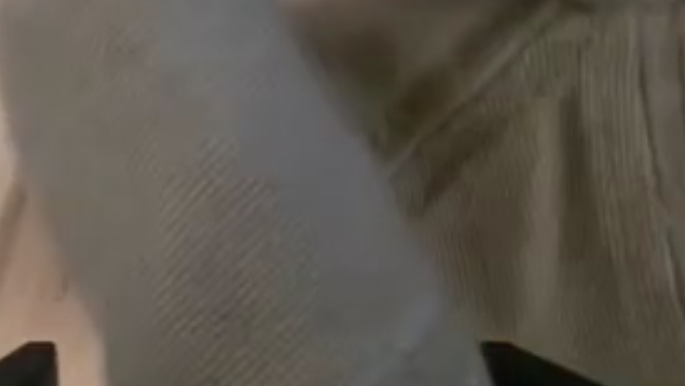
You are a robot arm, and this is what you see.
Question: camera distance: point <230, 200> less than point <564, 21>?
Answer: yes

Question: Now find how far point <325, 202> is from point <648, 232>.
Answer: 6 centimetres

Question: I need the actual distance from point <564, 21> to point <18, 292>, not the on-screen one.
Answer: 9 centimetres

Question: How distant is point <188, 220> from point <549, 349>?
Answer: 7 centimetres

Question: How far back from the lens is point <18, 292>?
Answer: 12 centimetres

Question: Given point <549, 349> and point <325, 202>, return the one closer to the camera.
Answer: point <325, 202>

